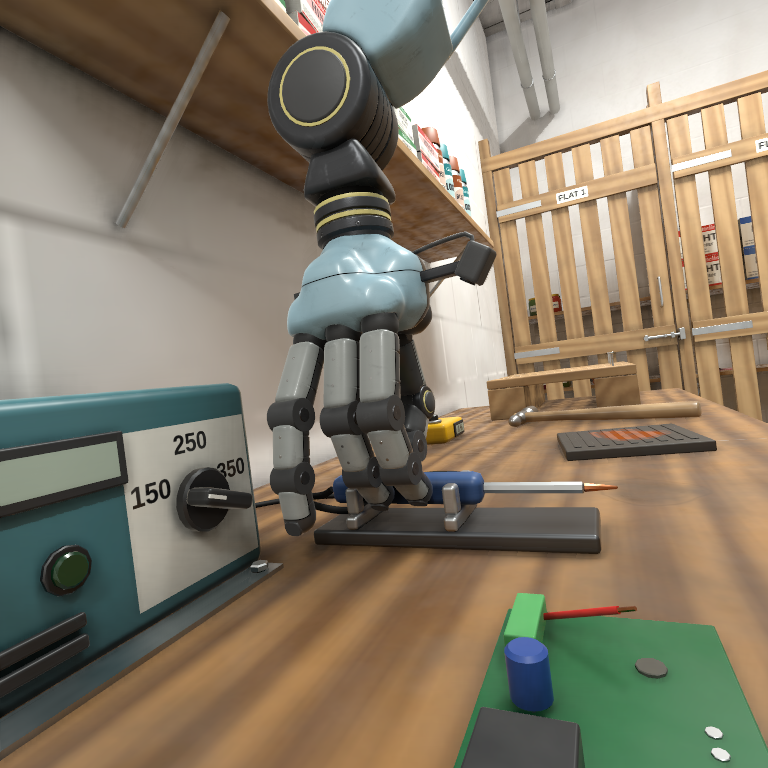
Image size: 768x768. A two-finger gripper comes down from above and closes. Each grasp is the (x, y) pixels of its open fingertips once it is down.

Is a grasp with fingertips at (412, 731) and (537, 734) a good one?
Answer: No

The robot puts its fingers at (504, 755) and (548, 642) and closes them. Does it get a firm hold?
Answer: Yes

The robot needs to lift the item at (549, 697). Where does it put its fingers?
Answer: [[474, 691], [590, 691]]

